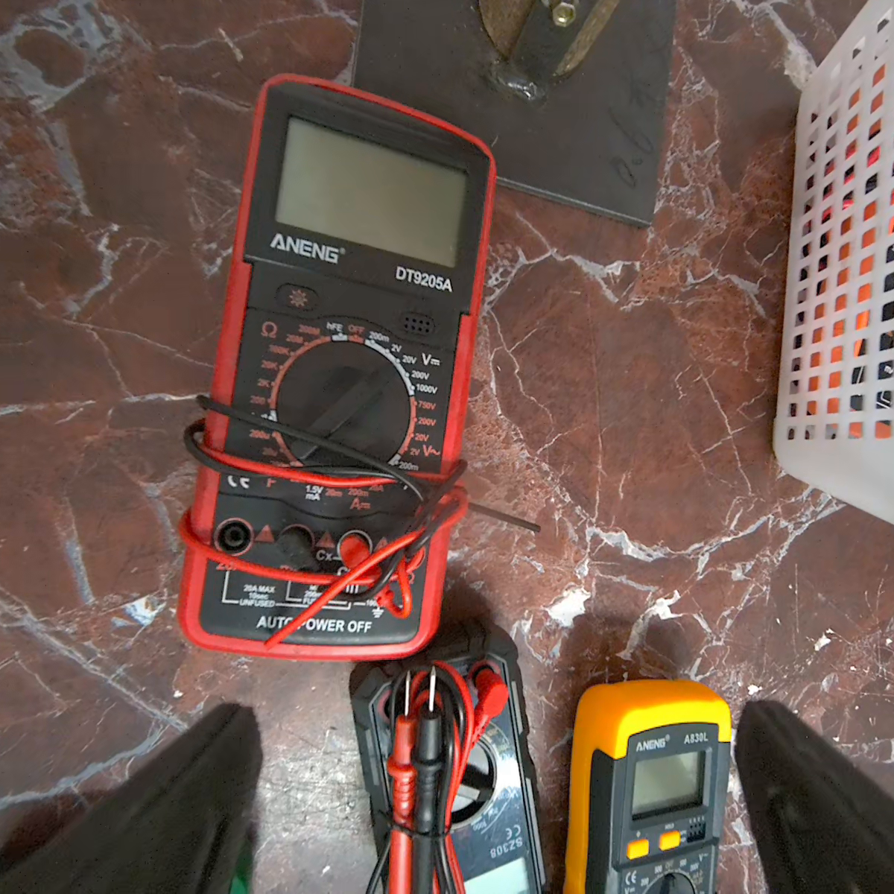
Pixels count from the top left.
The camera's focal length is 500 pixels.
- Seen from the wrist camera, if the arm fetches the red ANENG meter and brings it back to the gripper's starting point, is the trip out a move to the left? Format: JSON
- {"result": "yes"}
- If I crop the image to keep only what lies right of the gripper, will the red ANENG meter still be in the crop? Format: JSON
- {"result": "no"}
